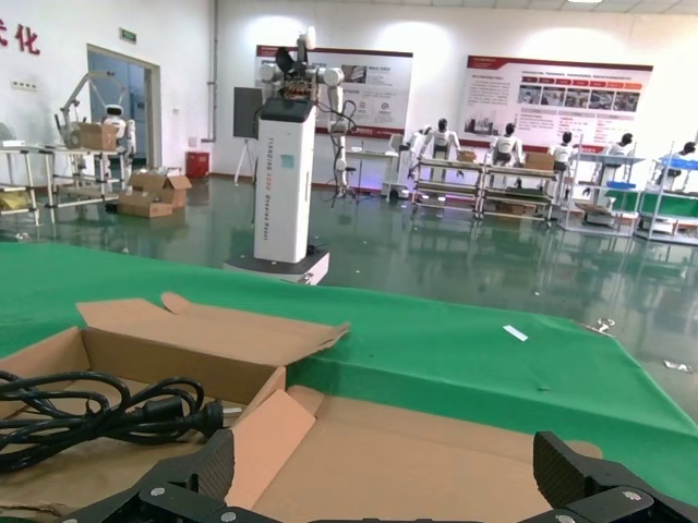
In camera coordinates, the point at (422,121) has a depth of six hundred twenty-seven centimetres.
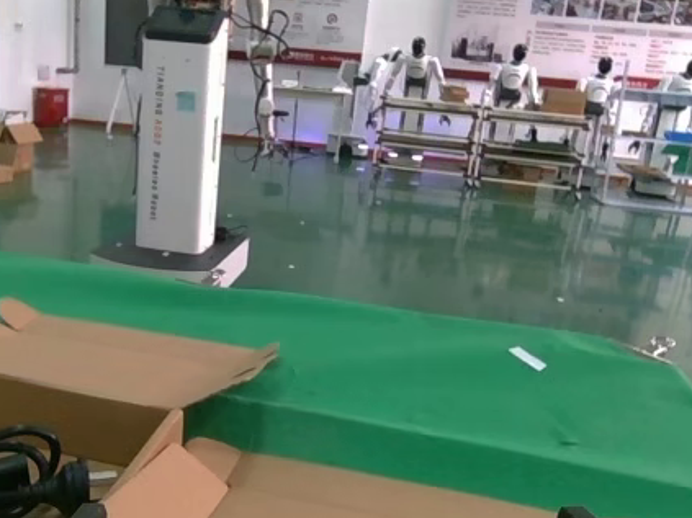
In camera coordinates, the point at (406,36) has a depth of six hundred thirty centimetres.
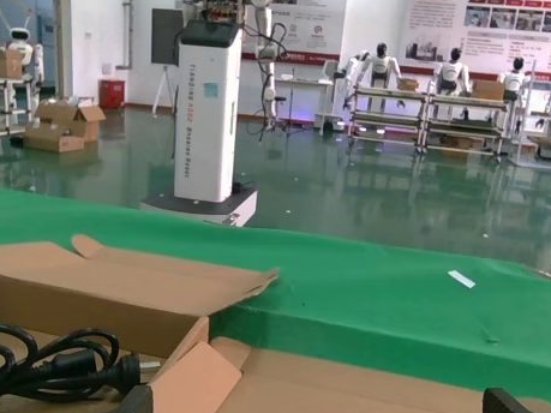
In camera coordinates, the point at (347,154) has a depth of five hundred twenty-nine centimetres.
